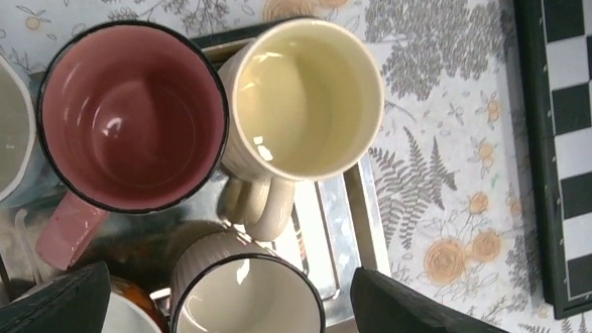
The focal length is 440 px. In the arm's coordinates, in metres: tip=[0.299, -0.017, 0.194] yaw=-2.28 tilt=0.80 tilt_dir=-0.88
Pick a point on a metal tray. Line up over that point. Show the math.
Metal tray: at (331, 240)
Where the gripper would land: (193, 228)
Offset right in the picture ~ 0.110 m
Offset up in the picture ~ -0.011 m
Picture right, in the arm's axes = (cos(yaw), sin(yaw)) = (cos(-2.28), sin(-2.28)) = (-0.651, -0.759)
Picture up, in the arm's axes = (-sin(yaw), cos(yaw)) = (0.759, -0.651)
Move = offset right * picture right + offset up * picture up = 0.110 * (-0.651, -0.759) + (-0.011) * (0.759, -0.651) = (-0.080, -0.076) m
New position = tip + move = (0.299, -0.017) + (-0.080, -0.076) = (0.219, -0.093) m
Distance to move = sqrt((-0.080)**2 + (-0.076)**2) = 0.110 m
Already lined up (within 0.02 m)? 0.110 >= 0.02, so no
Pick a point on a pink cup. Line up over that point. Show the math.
Pink cup: at (132, 105)
Where the gripper would land: (193, 228)
Offset right in the picture ~ -0.043 m
Offset up in the picture ~ 0.088 m
Picture right, in the arm's axes = (cos(yaw), sin(yaw)) = (cos(-2.28), sin(-2.28)) = (-0.651, -0.759)
Picture up, in the arm's axes = (-sin(yaw), cos(yaw)) = (0.759, -0.651)
Move = offset right * picture right + offset up * picture up = -0.043 * (-0.651, -0.759) + 0.088 * (0.759, -0.651) = (0.095, -0.025) m
New position = tip + move = (0.299, -0.017) + (0.095, -0.025) = (0.394, -0.042) m
Distance to move = sqrt(0.095**2 + (-0.025)**2) = 0.098 m
Already lined up (within 0.02 m)? 0.098 >= 0.02, so no
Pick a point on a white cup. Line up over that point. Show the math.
White cup: at (302, 79)
Where the gripper would land: (193, 228)
Offset right in the picture ~ 0.078 m
Offset up in the picture ~ 0.110 m
Picture right, in the arm's axes = (cos(yaw), sin(yaw)) = (cos(-2.28), sin(-2.28)) = (-0.651, -0.759)
Picture up, in the arm's axes = (-sin(yaw), cos(yaw)) = (0.759, -0.651)
Move = offset right * picture right + offset up * picture up = 0.078 * (-0.651, -0.759) + 0.110 * (0.759, -0.651) = (0.033, -0.131) m
New position = tip + move = (0.299, -0.017) + (0.033, -0.131) = (0.332, -0.148) m
Distance to move = sqrt(0.033**2 + (-0.131)**2) = 0.135 m
Already lined up (within 0.02 m)? 0.135 >= 0.02, so no
